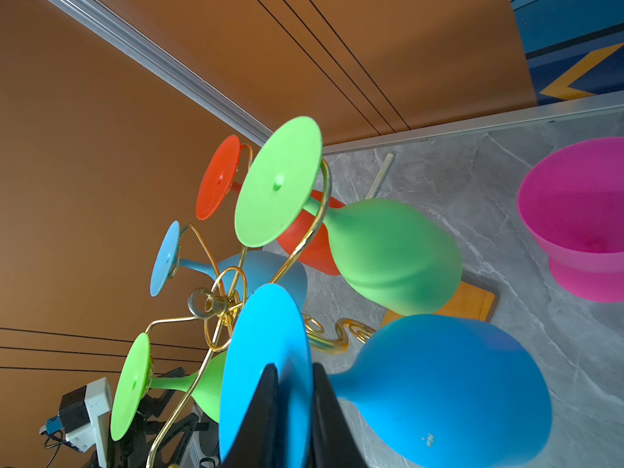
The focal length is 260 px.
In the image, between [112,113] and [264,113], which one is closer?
[112,113]

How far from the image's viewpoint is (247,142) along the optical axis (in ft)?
2.558

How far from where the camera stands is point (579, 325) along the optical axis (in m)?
0.300

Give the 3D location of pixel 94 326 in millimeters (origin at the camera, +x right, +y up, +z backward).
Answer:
(-513, -204, -588)

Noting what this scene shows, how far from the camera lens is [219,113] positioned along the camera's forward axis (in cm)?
70.0

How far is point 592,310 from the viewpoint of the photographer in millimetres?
297

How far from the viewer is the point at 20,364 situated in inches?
20.19

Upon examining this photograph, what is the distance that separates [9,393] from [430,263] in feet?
2.724

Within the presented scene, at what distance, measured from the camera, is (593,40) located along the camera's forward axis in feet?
1.033

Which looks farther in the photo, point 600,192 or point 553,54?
point 553,54

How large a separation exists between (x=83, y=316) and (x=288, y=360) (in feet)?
2.370

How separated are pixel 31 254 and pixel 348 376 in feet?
2.322

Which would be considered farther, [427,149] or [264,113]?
[264,113]

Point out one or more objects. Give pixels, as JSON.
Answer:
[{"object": "bright blue wine glass", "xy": [447, 385]}]

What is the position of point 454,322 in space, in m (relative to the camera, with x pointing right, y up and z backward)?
(0.068, -0.040, -0.133)

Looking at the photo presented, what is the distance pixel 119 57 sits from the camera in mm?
552

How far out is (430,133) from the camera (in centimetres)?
50.8

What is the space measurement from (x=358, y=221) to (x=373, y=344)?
74 millimetres
